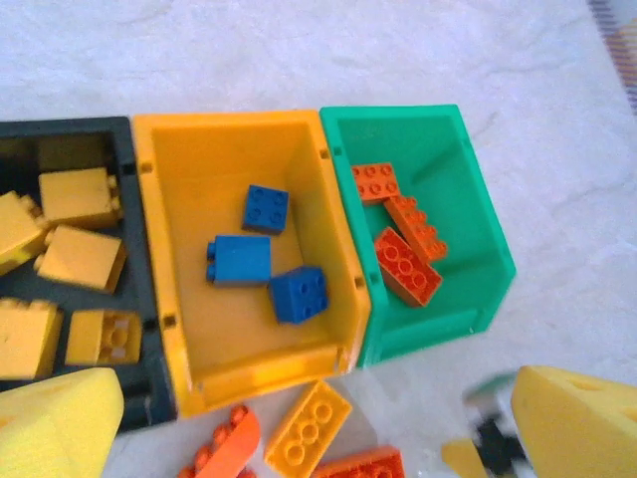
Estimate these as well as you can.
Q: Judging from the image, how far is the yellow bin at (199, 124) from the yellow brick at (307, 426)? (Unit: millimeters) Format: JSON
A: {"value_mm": 212}
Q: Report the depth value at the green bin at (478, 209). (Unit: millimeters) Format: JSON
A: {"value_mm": 296}
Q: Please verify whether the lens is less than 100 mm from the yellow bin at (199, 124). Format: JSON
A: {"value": false}
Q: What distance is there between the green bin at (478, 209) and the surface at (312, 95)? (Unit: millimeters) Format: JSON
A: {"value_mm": 184}
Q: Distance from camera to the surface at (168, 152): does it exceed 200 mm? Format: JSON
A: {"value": true}
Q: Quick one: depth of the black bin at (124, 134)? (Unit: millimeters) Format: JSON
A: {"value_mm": 225}
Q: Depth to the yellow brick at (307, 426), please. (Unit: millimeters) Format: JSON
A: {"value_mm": 269}
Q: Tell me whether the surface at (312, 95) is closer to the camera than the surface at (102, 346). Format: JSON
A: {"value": false}
